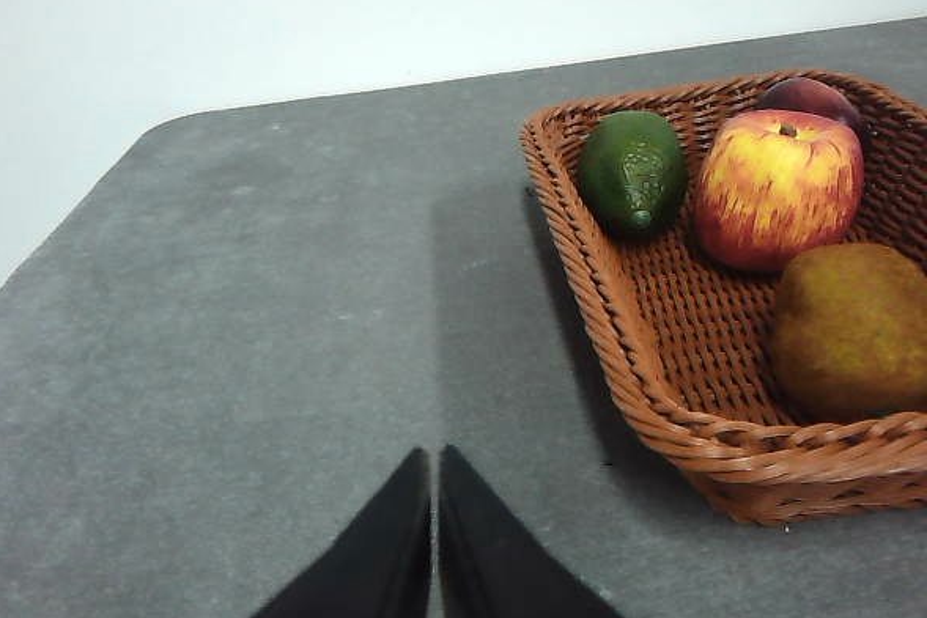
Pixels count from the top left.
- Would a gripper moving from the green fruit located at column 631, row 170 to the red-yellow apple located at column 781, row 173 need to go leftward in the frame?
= no
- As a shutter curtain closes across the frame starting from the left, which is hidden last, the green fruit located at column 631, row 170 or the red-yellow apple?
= the red-yellow apple
